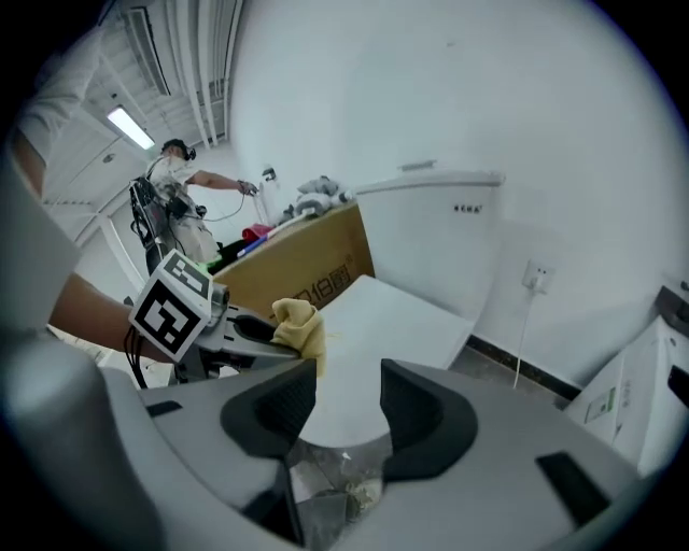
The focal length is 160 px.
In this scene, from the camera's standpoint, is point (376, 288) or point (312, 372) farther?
point (376, 288)

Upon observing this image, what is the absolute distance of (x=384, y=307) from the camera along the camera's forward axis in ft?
1.429

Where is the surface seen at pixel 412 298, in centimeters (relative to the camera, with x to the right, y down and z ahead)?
(17.7, 5.6, 41.4)

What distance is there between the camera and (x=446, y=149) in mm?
349

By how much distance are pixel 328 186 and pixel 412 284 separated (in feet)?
2.126

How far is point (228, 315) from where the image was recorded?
0.608 feet

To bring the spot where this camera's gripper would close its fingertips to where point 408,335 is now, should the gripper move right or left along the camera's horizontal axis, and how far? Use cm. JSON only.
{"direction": "right", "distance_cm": 15.0}

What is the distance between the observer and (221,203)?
280.0 cm

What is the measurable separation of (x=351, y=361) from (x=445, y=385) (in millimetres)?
331

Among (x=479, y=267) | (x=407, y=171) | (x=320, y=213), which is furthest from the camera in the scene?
(x=320, y=213)

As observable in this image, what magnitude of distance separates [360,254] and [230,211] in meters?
3.665

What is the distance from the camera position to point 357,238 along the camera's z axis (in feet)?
2.114

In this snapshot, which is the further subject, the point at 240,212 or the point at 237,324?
the point at 240,212

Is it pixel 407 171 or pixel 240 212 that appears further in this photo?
pixel 240 212

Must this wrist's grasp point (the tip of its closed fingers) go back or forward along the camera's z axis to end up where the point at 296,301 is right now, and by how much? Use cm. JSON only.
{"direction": "forward", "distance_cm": 10.2}

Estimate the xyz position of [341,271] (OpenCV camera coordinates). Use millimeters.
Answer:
(-19, -24, 655)

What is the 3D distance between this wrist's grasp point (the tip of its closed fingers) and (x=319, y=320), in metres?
0.104

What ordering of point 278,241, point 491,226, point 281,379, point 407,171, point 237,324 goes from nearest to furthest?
point 281,379 < point 237,324 < point 491,226 < point 407,171 < point 278,241

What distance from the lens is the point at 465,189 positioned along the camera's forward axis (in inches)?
8.74

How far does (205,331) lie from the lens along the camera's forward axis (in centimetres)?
13.2

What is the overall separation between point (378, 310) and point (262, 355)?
328 millimetres

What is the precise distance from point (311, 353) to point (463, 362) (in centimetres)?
76.1

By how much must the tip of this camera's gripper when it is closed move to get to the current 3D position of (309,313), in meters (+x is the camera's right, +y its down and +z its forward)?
(-0.041, -0.006, 0.099)

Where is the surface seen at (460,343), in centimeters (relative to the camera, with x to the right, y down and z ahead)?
(25.2, 14.6, 30.3)

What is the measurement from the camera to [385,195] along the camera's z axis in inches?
14.45

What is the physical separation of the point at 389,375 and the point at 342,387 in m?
0.284

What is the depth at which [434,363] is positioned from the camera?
0.281m
